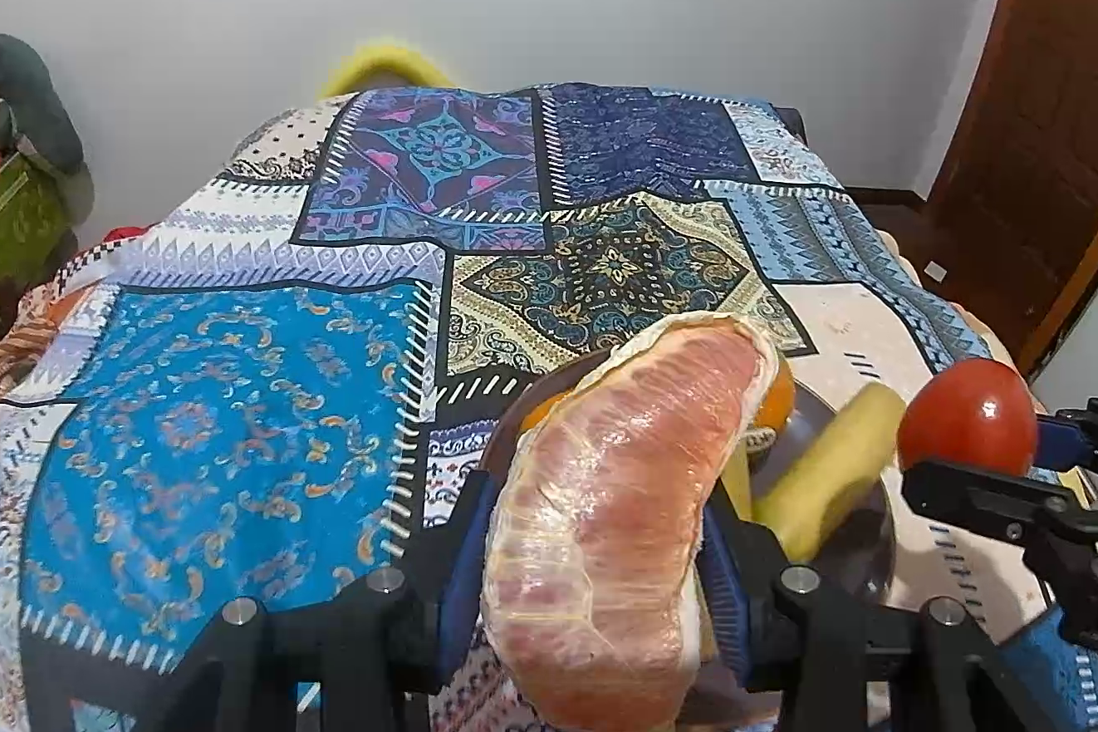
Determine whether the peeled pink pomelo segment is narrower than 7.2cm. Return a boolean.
true
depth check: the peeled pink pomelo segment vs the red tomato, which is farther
red tomato
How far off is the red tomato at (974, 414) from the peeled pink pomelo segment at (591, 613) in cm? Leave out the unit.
11.4
